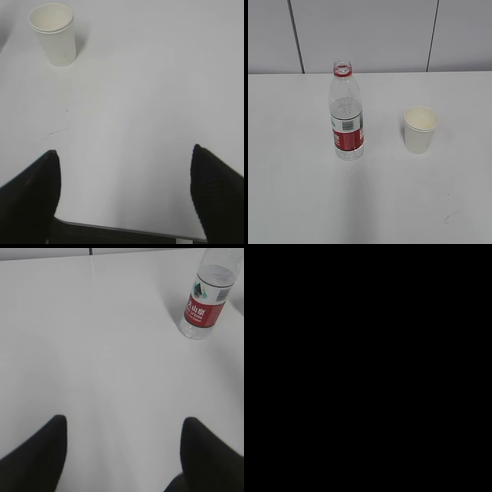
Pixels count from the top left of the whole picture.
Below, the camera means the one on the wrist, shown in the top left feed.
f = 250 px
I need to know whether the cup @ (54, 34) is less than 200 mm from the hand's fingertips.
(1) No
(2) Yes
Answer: 1
